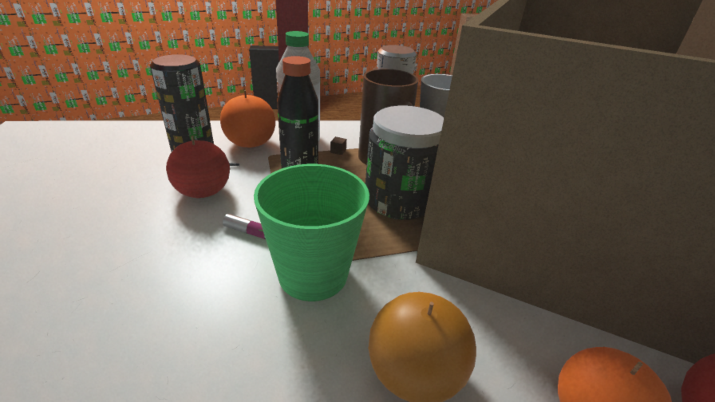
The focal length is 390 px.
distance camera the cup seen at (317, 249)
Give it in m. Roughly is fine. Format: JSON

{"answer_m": 0.29}

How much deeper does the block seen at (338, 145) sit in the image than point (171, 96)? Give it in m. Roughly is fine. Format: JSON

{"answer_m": 0.11}

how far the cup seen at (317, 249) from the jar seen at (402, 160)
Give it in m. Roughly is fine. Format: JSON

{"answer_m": 0.15}

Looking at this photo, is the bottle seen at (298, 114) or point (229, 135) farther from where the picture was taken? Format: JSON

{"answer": "point (229, 135)"}

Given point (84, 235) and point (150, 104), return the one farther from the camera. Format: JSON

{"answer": "point (150, 104)"}

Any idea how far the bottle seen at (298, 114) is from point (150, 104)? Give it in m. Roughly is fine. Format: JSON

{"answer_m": 2.43}

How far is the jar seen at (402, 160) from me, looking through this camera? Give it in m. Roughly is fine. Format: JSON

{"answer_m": 0.39}

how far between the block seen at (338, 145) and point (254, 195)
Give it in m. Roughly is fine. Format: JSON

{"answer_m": 0.26}

